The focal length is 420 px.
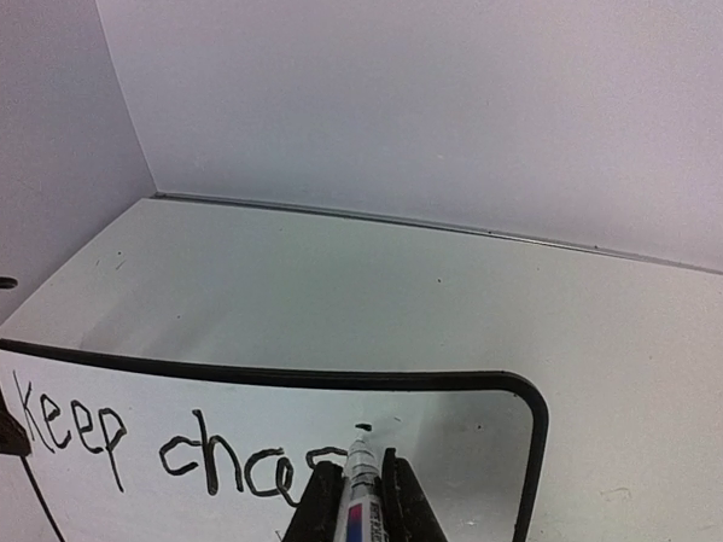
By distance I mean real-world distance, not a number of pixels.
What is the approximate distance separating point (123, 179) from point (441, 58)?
2.137 ft

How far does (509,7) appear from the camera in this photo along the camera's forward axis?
37.5cm

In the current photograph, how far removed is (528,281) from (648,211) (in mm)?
199

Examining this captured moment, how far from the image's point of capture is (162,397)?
15.7 cm

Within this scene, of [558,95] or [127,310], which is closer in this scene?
[558,95]

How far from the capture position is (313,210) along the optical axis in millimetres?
658

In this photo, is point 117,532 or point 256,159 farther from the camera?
point 256,159

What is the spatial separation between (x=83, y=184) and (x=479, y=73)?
2.292 ft

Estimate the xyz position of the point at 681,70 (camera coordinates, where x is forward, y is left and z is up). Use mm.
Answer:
(327, -351, 220)

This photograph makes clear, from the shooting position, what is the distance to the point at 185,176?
76.1cm

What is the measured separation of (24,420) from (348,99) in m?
0.51

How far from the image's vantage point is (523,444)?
0.14 metres

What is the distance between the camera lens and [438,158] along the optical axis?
1.752 ft

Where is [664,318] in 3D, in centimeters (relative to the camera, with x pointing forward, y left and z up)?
(37.9, -33.8, -5.3)

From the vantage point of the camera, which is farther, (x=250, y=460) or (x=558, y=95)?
(x=558, y=95)

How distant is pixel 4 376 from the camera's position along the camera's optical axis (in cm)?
18.1

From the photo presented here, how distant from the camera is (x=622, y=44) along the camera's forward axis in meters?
0.34
